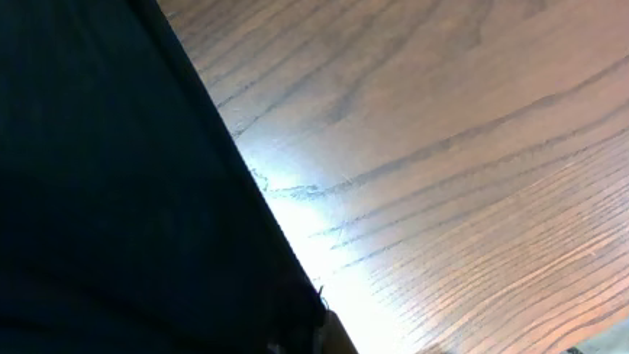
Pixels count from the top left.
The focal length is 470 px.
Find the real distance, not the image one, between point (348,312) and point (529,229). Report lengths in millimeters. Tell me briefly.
Estimated: 125 mm.
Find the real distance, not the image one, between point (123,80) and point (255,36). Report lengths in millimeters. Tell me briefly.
Estimated: 58 mm.
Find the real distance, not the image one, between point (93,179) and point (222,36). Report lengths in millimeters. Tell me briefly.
Estimated: 84 mm.
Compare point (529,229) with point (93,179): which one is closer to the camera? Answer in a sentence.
Point (93,179) is nearer the lens.
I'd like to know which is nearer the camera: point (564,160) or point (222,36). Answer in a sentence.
Point (222,36) sits closer.
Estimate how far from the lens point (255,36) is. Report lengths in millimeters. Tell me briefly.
Depth: 201 mm.
